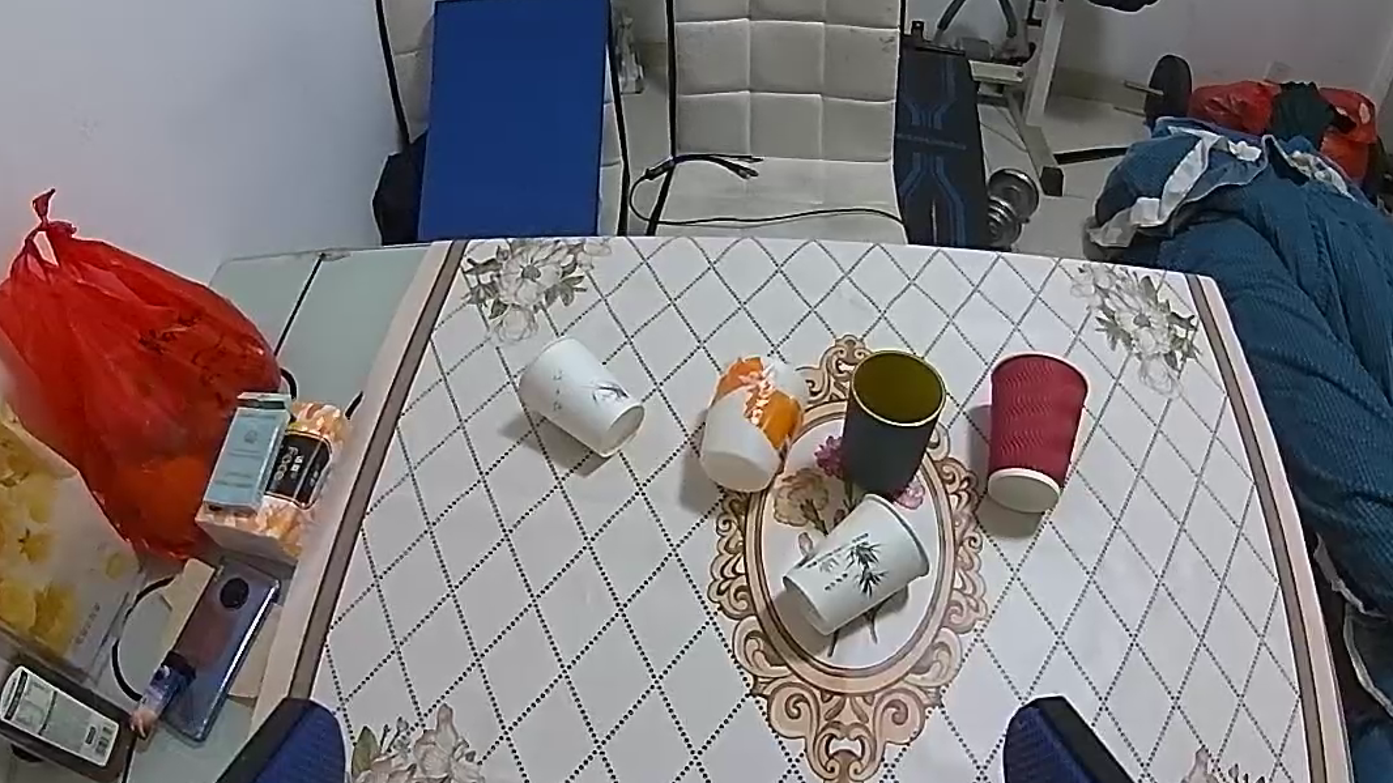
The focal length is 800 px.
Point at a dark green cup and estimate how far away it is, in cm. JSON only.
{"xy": [897, 420], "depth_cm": 60.8}
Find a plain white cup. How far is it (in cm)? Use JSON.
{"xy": [583, 394], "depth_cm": 64.5}
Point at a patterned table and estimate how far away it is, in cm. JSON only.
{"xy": [616, 667], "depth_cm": 57.5}
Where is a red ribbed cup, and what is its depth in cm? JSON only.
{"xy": [1030, 434], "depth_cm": 59.0}
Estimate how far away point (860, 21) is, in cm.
117.6
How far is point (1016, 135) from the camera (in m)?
2.083
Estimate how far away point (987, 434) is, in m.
0.671
